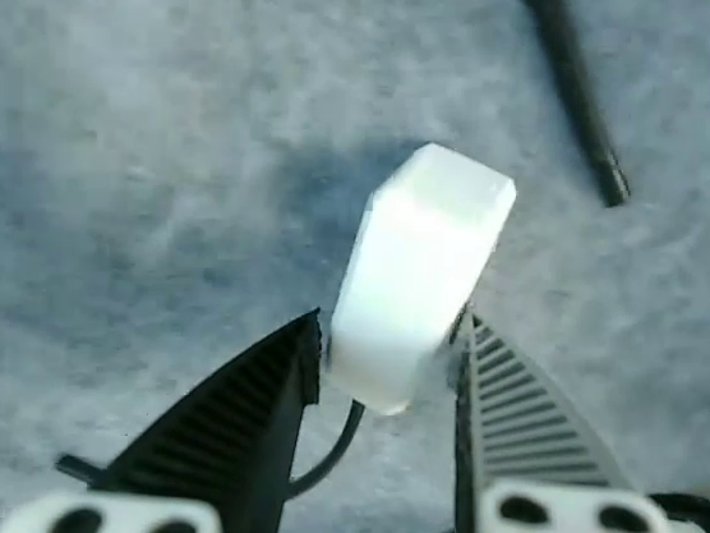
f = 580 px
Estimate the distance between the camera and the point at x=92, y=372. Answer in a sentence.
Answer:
I'd say 17.2 centimeters.
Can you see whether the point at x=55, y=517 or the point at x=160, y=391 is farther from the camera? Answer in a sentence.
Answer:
I think the point at x=160, y=391.
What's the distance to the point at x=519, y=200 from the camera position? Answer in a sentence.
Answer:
It's 14.6 centimeters away.
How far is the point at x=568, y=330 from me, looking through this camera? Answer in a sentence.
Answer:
It's about 16.4 centimeters away.
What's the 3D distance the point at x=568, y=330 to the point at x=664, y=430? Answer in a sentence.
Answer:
It's about 5.3 centimeters.
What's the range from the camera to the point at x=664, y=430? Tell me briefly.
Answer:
18.2 centimeters from the camera.
